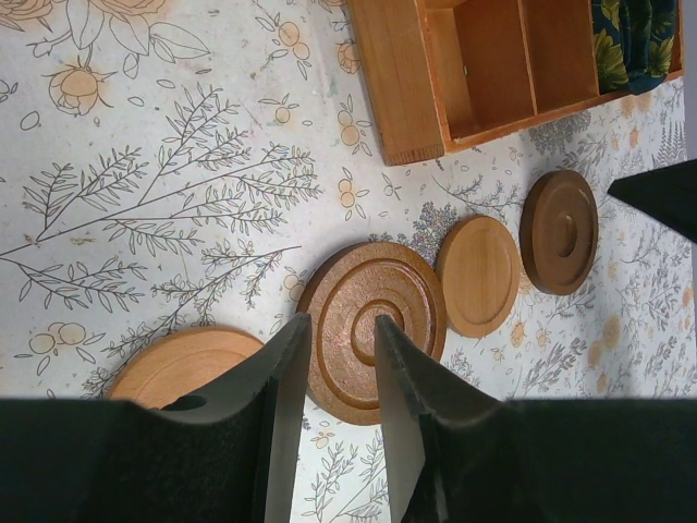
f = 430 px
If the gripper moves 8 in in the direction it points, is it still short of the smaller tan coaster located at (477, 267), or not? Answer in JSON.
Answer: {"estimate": false}
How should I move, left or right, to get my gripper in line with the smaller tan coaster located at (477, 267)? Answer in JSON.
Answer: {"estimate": "right"}
